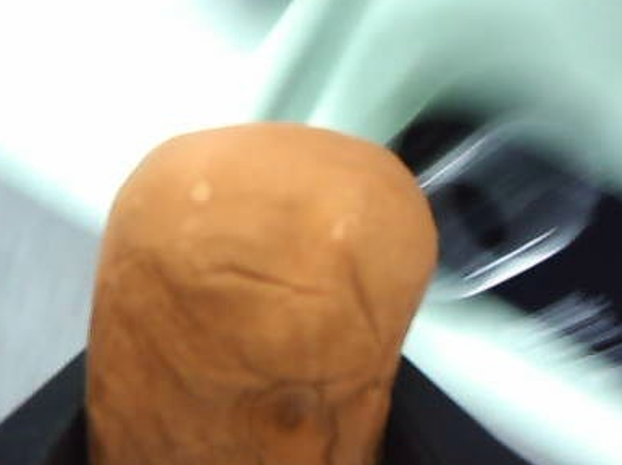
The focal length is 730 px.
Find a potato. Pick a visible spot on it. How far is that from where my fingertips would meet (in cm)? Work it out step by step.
Where the fingertips would meet: pixel (232, 359), depth ≈ 12.3 cm
Potato: pixel (254, 349), depth ≈ 8.9 cm
Forward = object depth - fingertip depth = 8.9 - 12.3 = -3.4 cm
Right of the fingertips ≈ 0.2 cm
Down from the fingertips ≈ -0.9 cm
Distance = √(forward² + right² + down²) = √((-3.4)² + 0.2² + (-0.9)²) = 3.5 cm
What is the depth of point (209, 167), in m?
0.094
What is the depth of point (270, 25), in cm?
19.4
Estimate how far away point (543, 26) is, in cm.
17.2
